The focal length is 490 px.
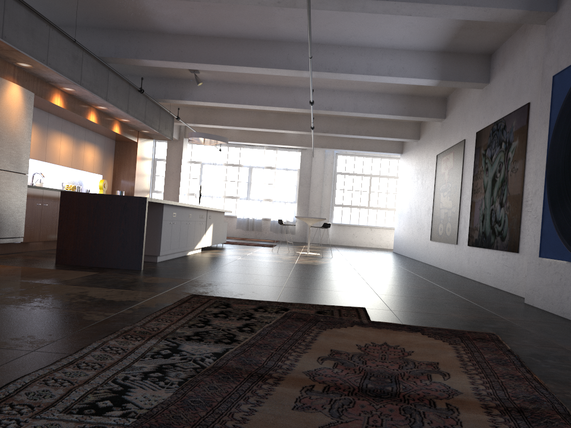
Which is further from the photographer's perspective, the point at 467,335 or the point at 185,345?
the point at 467,335

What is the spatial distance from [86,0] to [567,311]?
312 inches

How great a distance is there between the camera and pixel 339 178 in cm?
2041

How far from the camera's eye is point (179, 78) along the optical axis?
1168 centimetres

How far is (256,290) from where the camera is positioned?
5433 mm

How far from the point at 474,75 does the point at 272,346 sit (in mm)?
7366

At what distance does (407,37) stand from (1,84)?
241 inches

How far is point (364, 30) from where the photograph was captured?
8.00 m

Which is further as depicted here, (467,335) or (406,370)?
(467,335)

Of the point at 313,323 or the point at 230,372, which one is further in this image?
the point at 313,323

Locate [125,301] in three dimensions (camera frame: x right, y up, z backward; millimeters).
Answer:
(-1530, -648, -4182)

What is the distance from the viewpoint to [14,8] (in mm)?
6184

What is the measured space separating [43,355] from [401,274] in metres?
6.94

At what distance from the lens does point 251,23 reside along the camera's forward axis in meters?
8.05

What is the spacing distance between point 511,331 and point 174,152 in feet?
49.6

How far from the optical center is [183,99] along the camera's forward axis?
461 inches

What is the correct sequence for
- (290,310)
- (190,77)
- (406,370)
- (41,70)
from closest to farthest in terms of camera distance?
(406,370), (290,310), (41,70), (190,77)

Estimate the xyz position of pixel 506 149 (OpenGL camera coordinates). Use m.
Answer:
(3.09, 1.16, -7.63)

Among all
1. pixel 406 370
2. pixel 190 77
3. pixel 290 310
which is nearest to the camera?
pixel 406 370

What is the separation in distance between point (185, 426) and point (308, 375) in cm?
80

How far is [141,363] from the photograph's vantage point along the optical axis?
8.02 feet

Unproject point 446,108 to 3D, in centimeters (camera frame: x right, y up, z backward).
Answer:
(328, 272, -1154)

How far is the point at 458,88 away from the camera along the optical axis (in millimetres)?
10697
